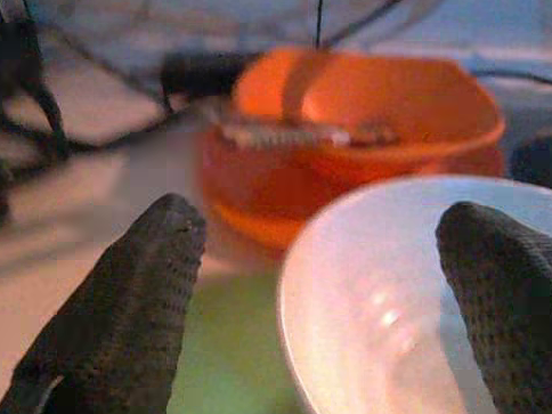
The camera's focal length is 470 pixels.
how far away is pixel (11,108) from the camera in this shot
39.6 cm
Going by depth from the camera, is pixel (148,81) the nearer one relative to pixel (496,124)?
no
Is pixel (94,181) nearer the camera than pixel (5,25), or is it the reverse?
pixel (94,181)
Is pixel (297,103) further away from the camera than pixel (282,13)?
no
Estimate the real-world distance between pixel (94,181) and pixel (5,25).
19.9 cm
